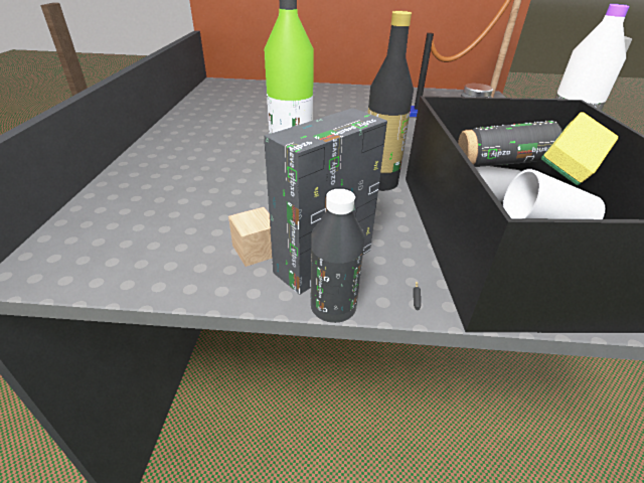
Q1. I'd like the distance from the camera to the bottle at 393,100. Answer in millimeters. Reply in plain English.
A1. Roughly 661 mm.

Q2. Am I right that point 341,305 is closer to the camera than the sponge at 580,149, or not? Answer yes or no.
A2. yes

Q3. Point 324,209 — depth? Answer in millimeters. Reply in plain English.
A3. The camera is 485 mm from point 324,209.

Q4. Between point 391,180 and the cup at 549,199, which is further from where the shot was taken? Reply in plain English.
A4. Probably point 391,180.

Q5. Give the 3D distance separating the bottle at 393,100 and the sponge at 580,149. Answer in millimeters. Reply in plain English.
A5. Looks like 289 mm.

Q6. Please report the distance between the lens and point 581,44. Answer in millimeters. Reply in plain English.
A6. Approximately 733 mm.

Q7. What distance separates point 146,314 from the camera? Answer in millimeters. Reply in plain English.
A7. Around 510 mm.

